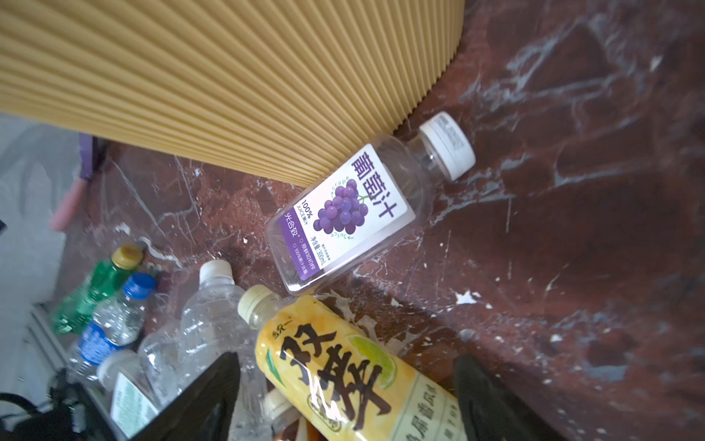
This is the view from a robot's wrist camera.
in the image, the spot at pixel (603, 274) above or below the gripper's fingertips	Above.
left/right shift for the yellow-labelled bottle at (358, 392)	Right by 1 cm.
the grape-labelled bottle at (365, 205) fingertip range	10 cm.
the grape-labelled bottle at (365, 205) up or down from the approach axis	Up.
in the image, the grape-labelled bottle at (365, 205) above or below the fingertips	Above.
